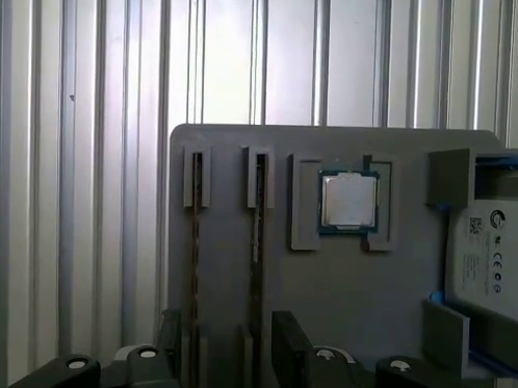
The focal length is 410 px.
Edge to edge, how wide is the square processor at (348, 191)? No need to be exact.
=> 3 cm
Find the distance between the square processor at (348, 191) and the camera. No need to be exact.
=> 24 cm
